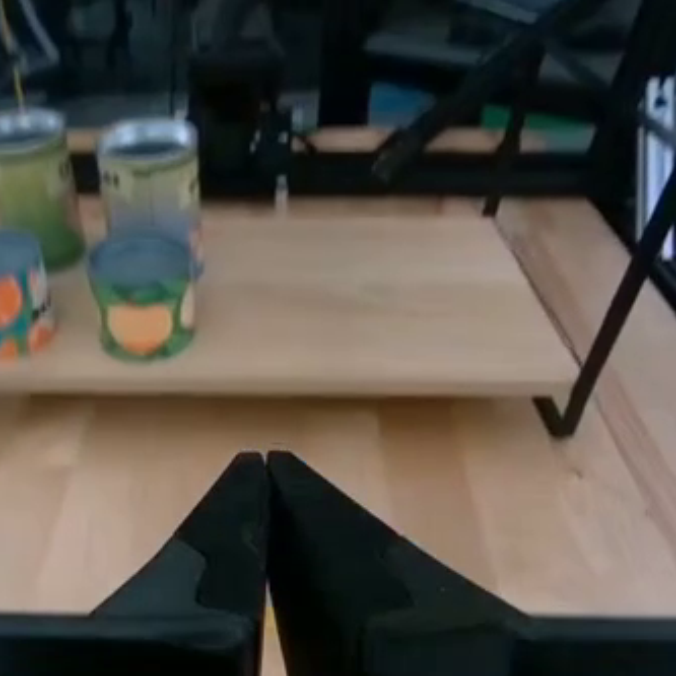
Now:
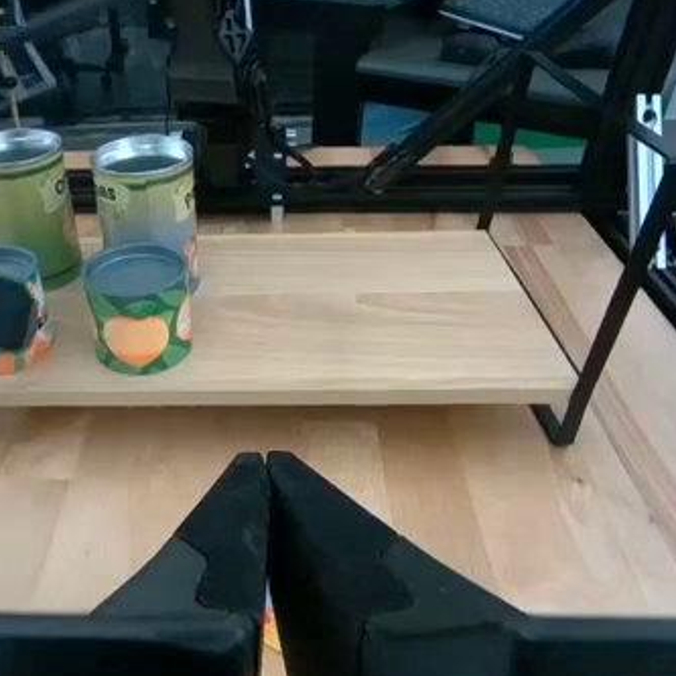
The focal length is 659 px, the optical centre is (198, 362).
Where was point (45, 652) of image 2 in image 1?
on the gripper
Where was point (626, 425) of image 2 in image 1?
[626, 417]
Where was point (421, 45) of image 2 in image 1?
[429, 22]
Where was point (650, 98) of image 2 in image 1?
[662, 83]
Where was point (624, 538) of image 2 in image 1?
[621, 532]
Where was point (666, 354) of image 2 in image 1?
[670, 345]
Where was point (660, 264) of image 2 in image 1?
[667, 255]
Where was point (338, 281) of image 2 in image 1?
[341, 269]
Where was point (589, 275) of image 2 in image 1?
[595, 264]
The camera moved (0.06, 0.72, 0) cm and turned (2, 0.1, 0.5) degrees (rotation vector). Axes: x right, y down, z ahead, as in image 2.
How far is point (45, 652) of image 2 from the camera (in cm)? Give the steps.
Match in image 1: it moves with the camera, so can't triangulate
Estimated depth ≈ 3.5 cm
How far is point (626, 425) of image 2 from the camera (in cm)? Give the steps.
Match in image 1: (626, 417)
Lens distortion: small
With the camera's turn undone = (626, 417) rotated by (-2, -0.1, -0.5) degrees = (626, 436)
Shift in y = 436 - 425 = 11 px
Pixels from centre = 436 - 362 = 74 px
Depth = (focal length * move down - pixels from centre * move ahead) / shift = (659 * 0.72 - 74 * 0) / 11 = (474.48 - 0) / 11 = 474.48 / 11 = 43.1 cm
